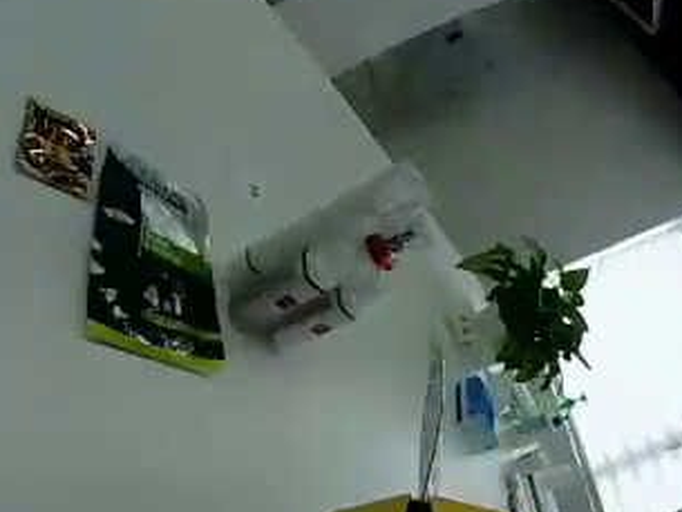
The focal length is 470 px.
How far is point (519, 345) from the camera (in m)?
1.11
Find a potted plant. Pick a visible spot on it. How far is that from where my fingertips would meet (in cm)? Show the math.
Where the fingertips would meet: at (402, 465), depth: about 12.4 cm
Potted plant: at (537, 298), depth: about 113.3 cm
Forward = object depth - fingertip depth = 113.3 - 12.4 = 100.9 cm
Right of the fingertips: about 31.2 cm
Down from the fingertips: about -1.3 cm
Total distance = sqrt(forward^2 + right^2 + down^2) = sqrt(100.9^2 + 31.2^2 + (-1.3)^2) = 105.6 cm
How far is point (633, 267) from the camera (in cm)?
246.4
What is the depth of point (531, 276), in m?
1.18
